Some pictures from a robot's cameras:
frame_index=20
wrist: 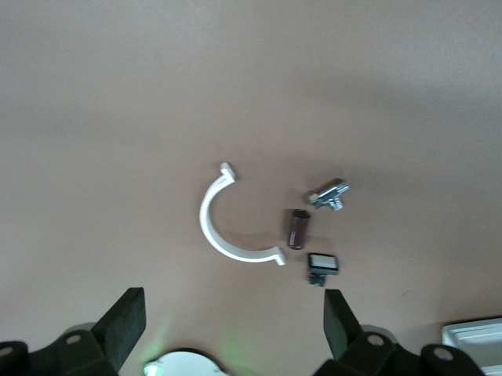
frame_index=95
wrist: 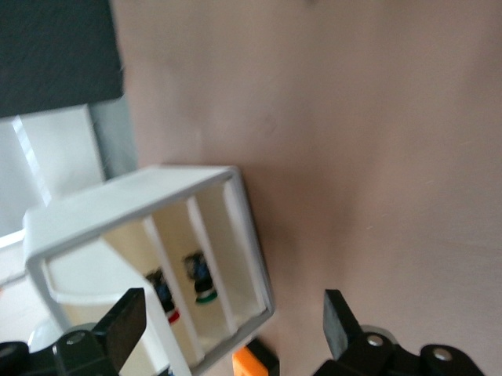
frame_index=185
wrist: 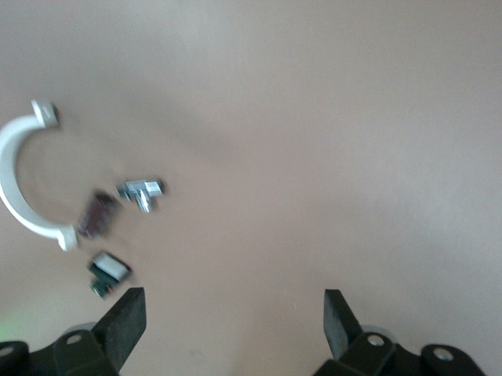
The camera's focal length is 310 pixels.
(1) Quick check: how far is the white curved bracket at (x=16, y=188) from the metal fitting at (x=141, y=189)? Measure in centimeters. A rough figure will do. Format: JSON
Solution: {"answer_cm": 20}
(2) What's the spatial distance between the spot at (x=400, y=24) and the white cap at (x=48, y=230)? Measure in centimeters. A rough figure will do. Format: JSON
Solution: {"answer_cm": 52}
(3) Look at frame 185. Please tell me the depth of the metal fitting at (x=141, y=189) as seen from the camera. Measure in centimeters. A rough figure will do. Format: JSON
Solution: {"answer_cm": 40}
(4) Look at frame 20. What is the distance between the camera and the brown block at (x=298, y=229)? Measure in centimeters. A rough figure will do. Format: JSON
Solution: {"answer_cm": 49}
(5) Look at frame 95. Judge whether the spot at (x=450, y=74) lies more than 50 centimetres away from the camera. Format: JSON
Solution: {"answer": false}
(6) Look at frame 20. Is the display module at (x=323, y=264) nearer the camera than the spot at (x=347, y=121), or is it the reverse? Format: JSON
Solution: {"answer": "spot at (x=347, y=121)"}
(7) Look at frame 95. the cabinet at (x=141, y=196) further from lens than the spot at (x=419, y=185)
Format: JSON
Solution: {"answer": true}
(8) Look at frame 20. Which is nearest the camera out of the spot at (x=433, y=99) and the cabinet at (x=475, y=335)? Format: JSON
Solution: {"answer": "spot at (x=433, y=99)"}
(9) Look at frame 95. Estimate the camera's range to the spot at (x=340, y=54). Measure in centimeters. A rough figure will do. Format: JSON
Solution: {"answer_cm": 28}
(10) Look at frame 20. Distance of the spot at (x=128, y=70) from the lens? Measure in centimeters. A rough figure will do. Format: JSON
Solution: {"answer_cm": 42}
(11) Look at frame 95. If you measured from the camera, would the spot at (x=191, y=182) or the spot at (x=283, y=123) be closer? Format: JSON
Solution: {"answer": "spot at (x=283, y=123)"}
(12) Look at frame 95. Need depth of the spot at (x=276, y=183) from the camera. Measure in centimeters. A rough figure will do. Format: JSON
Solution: {"answer_cm": 42}
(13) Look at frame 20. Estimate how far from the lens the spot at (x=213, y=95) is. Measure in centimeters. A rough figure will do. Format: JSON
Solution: {"answer_cm": 43}
